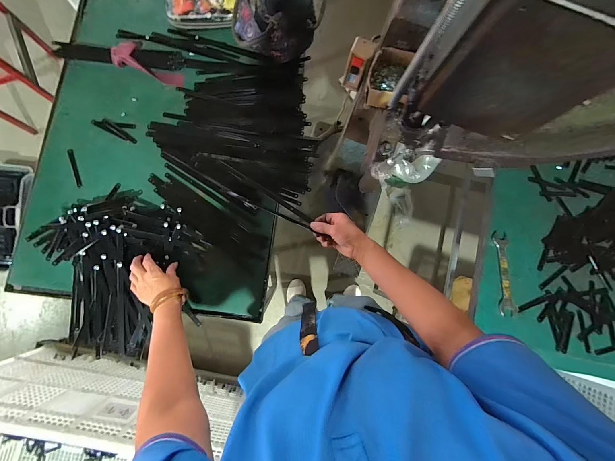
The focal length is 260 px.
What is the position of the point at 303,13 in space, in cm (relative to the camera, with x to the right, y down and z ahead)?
(-1.0, -57.6, 70.0)

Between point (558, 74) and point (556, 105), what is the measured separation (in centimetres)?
3.5

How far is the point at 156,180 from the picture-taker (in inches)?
27.86

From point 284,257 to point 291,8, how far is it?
3.533ft

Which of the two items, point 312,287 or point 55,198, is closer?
point 55,198

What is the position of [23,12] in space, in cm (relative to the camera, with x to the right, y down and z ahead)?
(-166.4, -127.7, 154.7)

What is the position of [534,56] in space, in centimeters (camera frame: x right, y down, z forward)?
(14.6, -11.2, 17.0)

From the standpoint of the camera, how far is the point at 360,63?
0.620 meters

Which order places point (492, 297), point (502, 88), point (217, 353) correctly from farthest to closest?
point (217, 353)
point (492, 297)
point (502, 88)

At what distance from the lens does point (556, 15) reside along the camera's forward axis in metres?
0.146

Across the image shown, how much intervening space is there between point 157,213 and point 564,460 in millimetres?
785

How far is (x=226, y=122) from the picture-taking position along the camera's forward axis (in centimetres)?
72.2

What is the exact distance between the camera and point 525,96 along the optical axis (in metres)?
0.202

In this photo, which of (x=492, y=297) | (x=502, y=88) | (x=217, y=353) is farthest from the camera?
(x=217, y=353)

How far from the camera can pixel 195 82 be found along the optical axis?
74.4cm

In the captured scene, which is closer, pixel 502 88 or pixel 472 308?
pixel 502 88

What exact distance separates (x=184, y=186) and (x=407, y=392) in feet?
2.229

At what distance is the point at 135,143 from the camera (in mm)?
712

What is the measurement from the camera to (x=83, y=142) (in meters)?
0.701

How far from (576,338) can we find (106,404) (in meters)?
1.452

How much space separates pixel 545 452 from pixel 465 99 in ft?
0.917

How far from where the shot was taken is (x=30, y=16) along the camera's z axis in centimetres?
154.9

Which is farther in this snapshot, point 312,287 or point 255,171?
point 312,287
